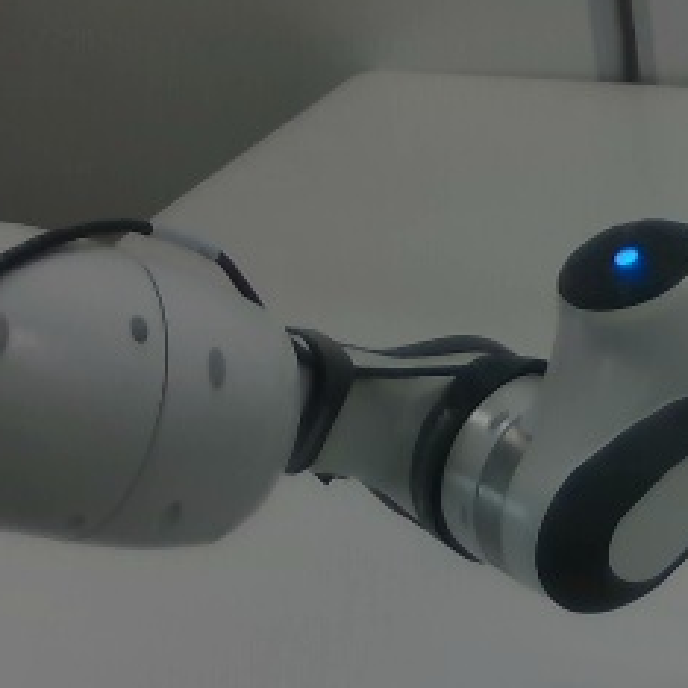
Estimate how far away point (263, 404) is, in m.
0.642
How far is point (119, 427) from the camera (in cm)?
60.7
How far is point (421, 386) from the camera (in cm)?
85.1
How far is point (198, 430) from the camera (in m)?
0.622
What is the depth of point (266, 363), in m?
0.646
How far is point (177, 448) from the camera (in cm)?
61.9
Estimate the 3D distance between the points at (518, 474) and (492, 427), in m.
0.033
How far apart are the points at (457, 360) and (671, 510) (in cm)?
13.9
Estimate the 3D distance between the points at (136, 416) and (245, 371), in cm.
4.5
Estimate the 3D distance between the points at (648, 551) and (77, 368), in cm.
29.4
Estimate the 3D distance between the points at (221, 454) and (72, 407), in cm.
5.9
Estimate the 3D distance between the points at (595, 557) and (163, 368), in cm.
23.9
